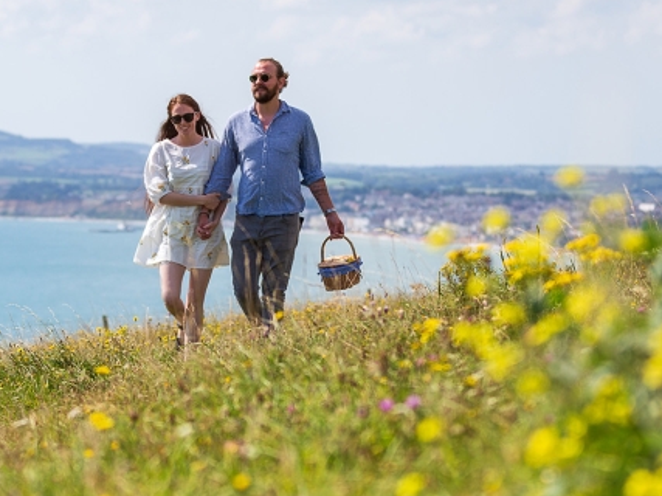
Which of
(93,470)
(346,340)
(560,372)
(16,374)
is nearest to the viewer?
(560,372)

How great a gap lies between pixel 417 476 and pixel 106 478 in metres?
1.32

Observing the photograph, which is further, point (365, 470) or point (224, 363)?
point (224, 363)

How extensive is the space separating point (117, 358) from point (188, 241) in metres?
1.14

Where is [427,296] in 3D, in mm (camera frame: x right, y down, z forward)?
(659, 337, 8167)

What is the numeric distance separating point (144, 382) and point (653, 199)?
11.8 feet

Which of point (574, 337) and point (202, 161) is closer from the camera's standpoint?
point (574, 337)

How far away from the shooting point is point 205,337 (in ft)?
28.7

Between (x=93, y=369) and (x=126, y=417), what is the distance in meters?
3.96

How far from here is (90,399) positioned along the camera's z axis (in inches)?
302

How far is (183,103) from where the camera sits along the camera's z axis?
9802 mm

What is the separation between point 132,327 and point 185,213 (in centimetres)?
265

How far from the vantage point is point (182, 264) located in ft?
31.7

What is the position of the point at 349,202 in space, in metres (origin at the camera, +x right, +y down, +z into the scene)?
(1.00, -2.55, 65.19)

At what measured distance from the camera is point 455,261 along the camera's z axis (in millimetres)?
7285

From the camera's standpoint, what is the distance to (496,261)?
8369mm

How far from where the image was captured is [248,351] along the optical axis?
6.83 meters

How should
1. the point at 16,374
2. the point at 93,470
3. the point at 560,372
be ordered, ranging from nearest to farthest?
the point at 560,372
the point at 93,470
the point at 16,374

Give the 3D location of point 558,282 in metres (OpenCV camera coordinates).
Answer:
(1.16, 0.18, 6.08)

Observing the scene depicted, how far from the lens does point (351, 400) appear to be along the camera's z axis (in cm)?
540

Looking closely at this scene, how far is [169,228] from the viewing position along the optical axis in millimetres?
9685

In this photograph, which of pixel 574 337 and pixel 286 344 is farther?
pixel 286 344

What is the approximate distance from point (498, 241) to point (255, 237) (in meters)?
2.95
